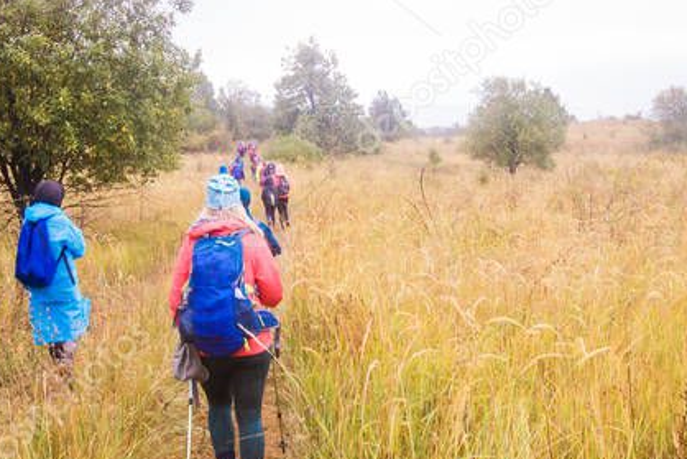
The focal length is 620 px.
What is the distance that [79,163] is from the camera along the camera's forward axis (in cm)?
1352

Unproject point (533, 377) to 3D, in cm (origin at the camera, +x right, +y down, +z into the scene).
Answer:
(119, 87, 391)

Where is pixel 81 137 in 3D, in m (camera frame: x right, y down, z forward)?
(-5.38, -2.02, 12.85)

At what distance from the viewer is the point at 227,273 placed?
4.25 meters

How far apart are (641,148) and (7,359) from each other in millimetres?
54182

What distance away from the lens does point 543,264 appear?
5971 millimetres

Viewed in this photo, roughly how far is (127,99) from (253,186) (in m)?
11.2

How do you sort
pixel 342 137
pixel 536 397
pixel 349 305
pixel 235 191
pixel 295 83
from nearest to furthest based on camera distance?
pixel 536 397 < pixel 235 191 < pixel 349 305 < pixel 342 137 < pixel 295 83

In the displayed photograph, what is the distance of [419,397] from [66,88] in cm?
1068

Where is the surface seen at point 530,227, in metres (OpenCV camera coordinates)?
(2.77, -0.10, 9.00)

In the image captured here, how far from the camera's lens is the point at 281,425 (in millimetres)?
5256

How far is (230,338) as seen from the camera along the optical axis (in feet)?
13.9

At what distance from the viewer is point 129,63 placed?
13337 mm

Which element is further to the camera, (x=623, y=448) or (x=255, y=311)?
(x=255, y=311)

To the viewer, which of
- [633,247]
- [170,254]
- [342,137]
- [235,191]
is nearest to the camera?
[235,191]

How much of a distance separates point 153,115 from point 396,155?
44.9m

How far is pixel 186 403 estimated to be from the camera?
18.7ft

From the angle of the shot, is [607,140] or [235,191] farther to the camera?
[607,140]

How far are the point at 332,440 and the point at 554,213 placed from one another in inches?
335

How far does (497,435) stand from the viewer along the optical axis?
10.9 ft

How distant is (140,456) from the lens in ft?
15.6

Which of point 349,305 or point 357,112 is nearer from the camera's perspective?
point 349,305

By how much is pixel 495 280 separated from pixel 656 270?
145 centimetres
